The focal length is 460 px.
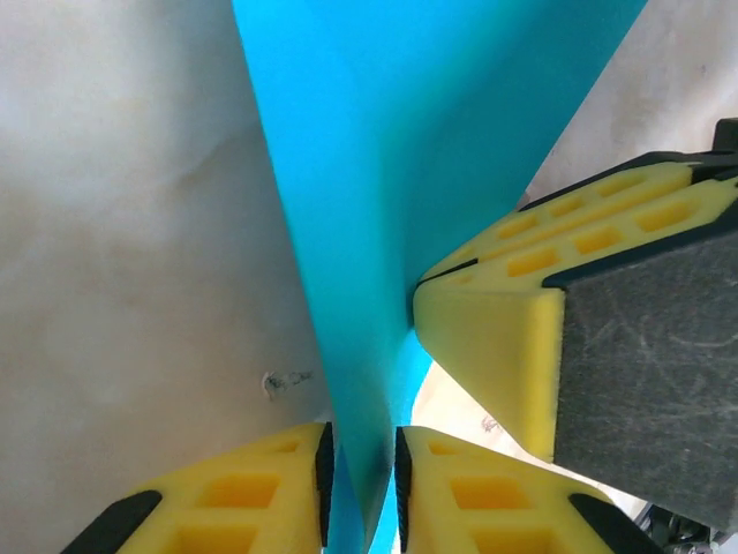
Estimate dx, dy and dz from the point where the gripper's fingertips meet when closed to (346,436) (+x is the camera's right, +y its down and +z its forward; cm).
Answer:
(-0.4, 0.0, 0.7)

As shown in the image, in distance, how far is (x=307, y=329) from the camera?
97mm

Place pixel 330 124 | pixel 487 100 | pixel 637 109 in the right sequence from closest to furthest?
pixel 330 124 → pixel 487 100 → pixel 637 109

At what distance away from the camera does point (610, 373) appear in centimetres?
7.5

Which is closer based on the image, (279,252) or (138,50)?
(138,50)

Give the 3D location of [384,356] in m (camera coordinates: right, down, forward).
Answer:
(0.005, 0.017, 0.104)

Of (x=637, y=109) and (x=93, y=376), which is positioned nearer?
(x=93, y=376)

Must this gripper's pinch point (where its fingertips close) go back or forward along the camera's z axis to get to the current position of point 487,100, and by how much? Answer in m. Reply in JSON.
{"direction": "forward", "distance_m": 0.020}

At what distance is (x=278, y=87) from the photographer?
0.079 meters

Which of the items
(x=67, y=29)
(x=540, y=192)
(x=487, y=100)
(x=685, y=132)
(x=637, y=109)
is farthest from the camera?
(x=685, y=132)

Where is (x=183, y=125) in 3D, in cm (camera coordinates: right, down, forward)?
(-3.0, -2.6, 7.5)

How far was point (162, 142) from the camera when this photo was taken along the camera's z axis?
0.074m

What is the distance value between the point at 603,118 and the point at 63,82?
14.7 cm

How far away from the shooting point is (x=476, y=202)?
0.118 m

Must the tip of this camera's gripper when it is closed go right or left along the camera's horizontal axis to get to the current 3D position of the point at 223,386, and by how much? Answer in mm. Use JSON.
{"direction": "left", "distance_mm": 28}

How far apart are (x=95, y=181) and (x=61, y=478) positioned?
5.0 cm

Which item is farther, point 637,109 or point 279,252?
point 637,109

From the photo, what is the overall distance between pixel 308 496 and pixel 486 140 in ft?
0.303

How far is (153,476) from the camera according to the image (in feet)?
0.277

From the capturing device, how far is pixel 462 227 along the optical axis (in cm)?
11.6

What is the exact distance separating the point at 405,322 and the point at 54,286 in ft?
0.232

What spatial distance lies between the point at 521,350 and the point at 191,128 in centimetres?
6.8

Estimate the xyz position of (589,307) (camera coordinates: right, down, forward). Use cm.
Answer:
(3.6, 0.4, 7.2)

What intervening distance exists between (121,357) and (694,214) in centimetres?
9.9

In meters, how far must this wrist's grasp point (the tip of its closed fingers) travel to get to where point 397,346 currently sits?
0.024

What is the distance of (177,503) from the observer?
0.200 ft

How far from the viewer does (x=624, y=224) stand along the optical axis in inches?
3.23
